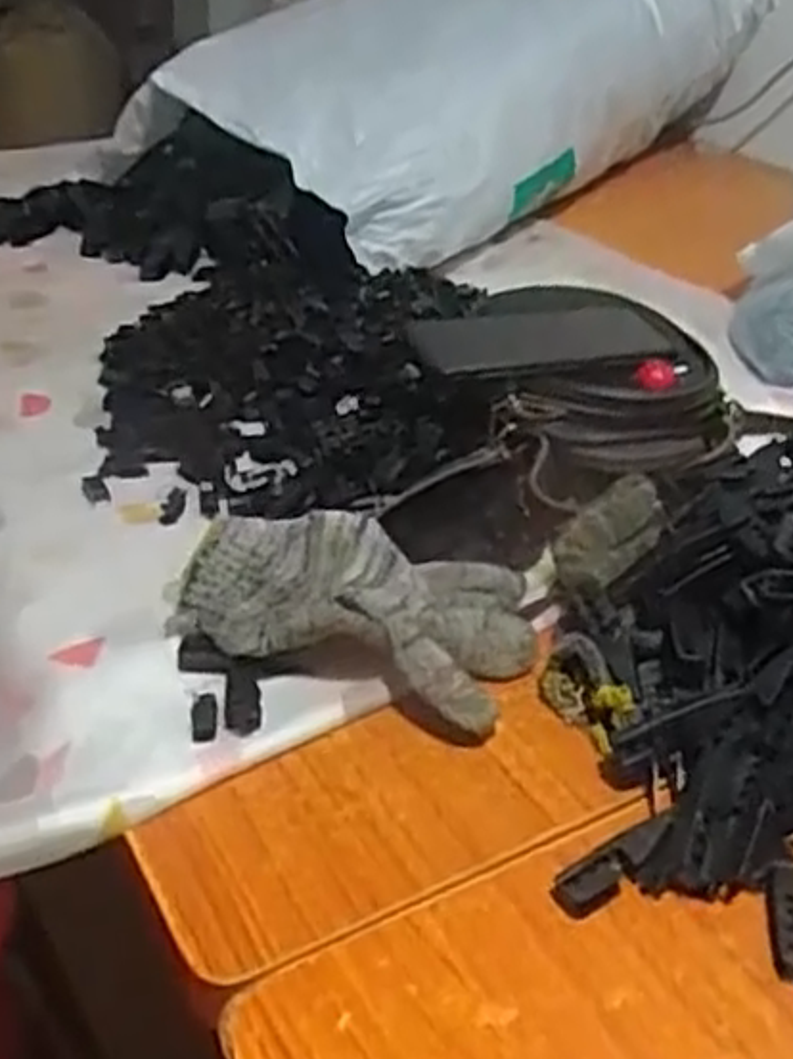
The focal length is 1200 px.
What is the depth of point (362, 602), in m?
0.594
